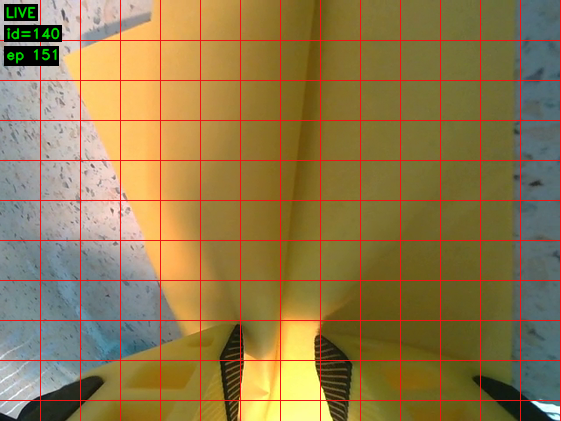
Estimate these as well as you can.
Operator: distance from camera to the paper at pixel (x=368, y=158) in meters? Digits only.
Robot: 0.06
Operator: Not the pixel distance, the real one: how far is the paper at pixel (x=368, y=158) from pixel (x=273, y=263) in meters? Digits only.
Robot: 0.04
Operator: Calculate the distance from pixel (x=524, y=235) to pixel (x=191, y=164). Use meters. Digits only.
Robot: 0.07
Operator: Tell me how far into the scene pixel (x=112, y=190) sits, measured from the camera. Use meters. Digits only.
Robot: 0.11
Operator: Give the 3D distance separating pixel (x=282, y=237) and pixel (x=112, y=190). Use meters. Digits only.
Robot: 0.06
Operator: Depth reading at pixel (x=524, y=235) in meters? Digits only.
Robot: 0.06
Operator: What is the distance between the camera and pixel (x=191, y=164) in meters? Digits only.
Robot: 0.09
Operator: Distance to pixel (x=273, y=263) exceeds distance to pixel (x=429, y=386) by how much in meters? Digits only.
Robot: 0.02
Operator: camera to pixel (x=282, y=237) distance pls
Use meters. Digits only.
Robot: 0.08
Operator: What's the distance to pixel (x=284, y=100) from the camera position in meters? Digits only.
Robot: 0.07
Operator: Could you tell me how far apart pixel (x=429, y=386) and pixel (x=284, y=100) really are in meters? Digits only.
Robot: 0.06
